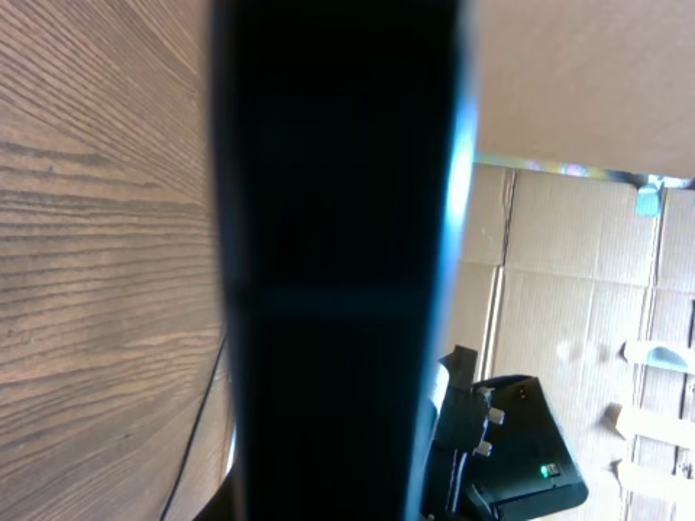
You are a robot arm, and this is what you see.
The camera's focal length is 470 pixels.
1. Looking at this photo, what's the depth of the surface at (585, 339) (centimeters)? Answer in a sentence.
From where the picture was taken, the surface at (585, 339) is about 100 cm away.
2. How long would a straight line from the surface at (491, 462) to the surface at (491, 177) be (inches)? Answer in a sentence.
The Euclidean distance from the surface at (491, 462) to the surface at (491, 177) measures 34 in.
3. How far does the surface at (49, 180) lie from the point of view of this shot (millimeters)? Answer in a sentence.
The surface at (49, 180) appears at a camera distance of 229 mm.
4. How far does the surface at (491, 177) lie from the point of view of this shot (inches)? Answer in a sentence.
From the viewpoint of this photo, the surface at (491, 177) is 40 in away.
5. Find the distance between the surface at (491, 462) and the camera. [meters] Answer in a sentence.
From the viewpoint of this photo, the surface at (491, 462) is 0.25 m away.
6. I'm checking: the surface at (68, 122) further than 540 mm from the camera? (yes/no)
No.
